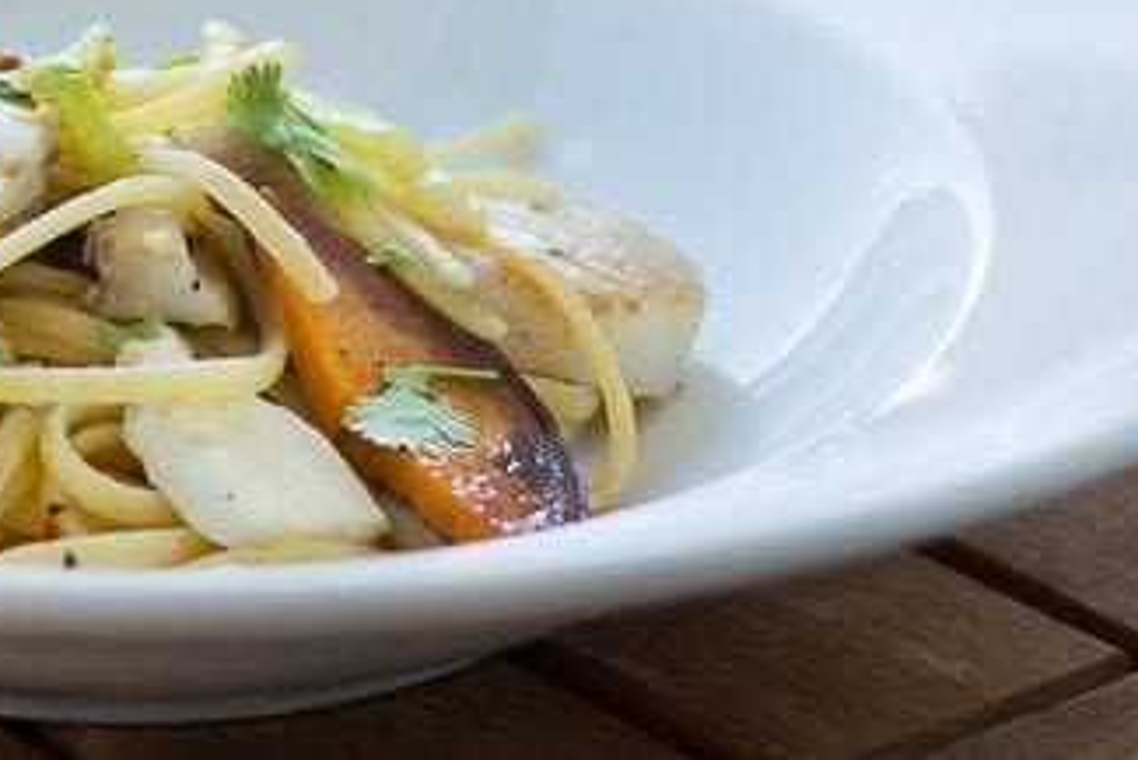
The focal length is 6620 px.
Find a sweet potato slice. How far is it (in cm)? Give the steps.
Location: (421, 334)
Endpoints: (257, 183), (544, 523)
Apparent size = sqrt((544 - 257)^2 + (523 - 183)^2) = 445 px
True size ≈ 5.4 cm
Distance from the camera = focal length * true size / apparent size = 6620 * 5.4 / 445 = 80.3 cm
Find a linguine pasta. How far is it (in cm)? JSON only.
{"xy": [82, 320], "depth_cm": 83.0}
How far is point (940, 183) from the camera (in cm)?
86.1
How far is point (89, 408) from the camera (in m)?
0.810
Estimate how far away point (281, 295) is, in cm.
81.6
